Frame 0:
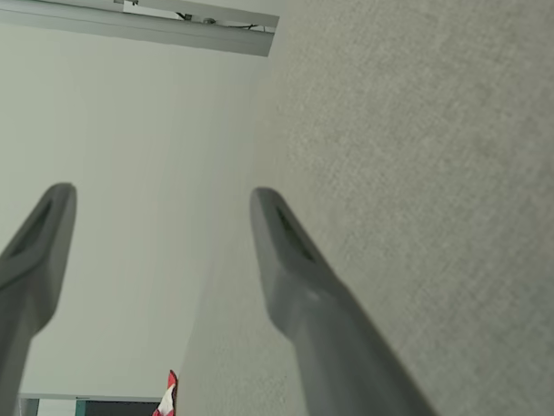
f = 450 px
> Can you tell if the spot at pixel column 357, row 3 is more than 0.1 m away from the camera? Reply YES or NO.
YES
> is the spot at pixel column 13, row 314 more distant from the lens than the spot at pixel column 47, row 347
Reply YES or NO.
NO
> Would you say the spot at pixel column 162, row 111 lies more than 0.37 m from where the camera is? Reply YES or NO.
YES
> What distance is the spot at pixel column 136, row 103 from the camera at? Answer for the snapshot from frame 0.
About 0.685 m
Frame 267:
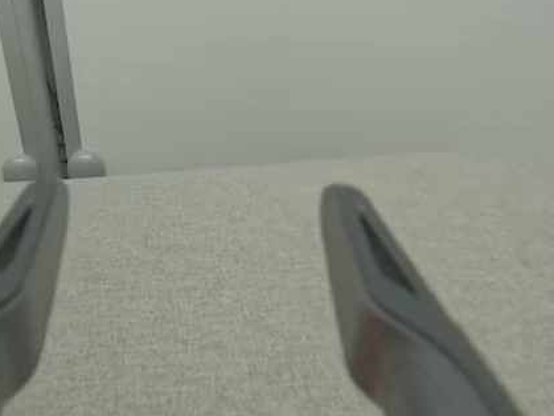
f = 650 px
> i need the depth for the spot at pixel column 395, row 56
About 0.672 m
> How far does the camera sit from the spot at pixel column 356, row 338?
About 0.088 m
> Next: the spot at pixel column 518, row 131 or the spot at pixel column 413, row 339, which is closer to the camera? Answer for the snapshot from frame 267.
The spot at pixel column 413, row 339
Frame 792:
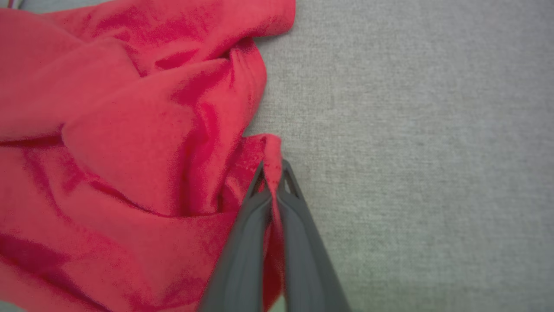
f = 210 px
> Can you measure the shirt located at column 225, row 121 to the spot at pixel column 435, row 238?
About 0.110 m
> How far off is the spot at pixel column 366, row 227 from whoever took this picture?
About 0.097 m
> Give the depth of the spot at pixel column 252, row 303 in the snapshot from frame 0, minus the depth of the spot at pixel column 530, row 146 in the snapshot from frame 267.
-0.406 m
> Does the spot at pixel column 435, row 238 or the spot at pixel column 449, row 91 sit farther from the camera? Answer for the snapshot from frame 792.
The spot at pixel column 449, row 91
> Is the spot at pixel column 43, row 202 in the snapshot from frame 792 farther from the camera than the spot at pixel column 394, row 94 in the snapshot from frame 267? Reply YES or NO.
NO
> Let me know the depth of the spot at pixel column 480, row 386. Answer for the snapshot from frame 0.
About 0.161 m
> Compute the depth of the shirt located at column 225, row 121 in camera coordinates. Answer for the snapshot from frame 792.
About 0.100 m
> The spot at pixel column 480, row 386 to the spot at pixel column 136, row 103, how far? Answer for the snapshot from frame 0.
About 0.639 m
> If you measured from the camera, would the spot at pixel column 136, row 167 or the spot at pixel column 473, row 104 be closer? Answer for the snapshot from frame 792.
The spot at pixel column 136, row 167
